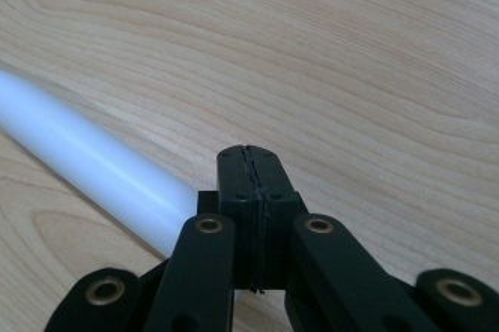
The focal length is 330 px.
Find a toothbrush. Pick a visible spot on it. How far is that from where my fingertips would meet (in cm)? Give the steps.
Where the fingertips would meet: pixel (243, 170), depth ≈ 11.2 cm
Toothbrush: pixel (151, 200), depth ≈ 9.8 cm
Forward = object depth − fingertip depth = 9.8 − 11.2 = -1.4 cm
Right of the fingertips ≈ -2.9 cm
Down from the fingertips ≈ 0.8 cm
Straight-line distance = √(forward² + right² + down²) = √((-1.4)² + (-2.9)² + 0.8²) = 3.3 cm
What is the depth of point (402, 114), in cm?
14.5
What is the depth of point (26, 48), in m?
0.175
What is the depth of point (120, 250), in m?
0.127
